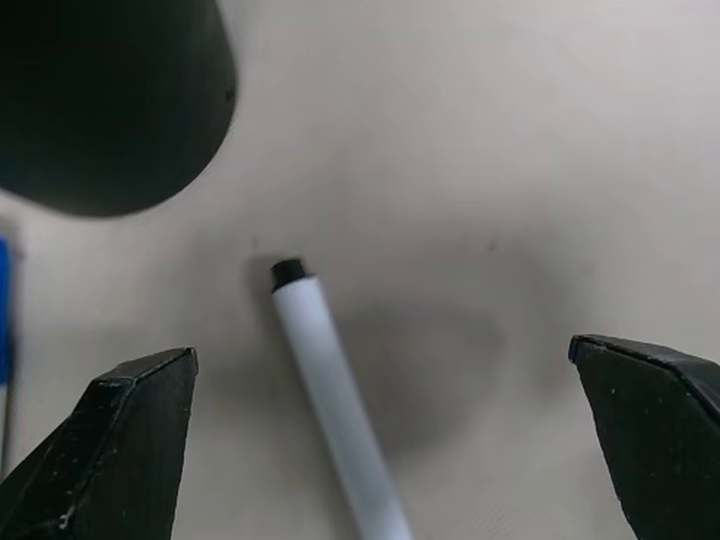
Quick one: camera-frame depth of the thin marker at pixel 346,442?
0.107 metres

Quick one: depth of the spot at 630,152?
0.127 metres

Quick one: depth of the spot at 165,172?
0.114 metres

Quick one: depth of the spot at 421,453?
0.114 metres

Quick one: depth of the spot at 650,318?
0.119 metres

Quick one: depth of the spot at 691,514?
0.074 metres

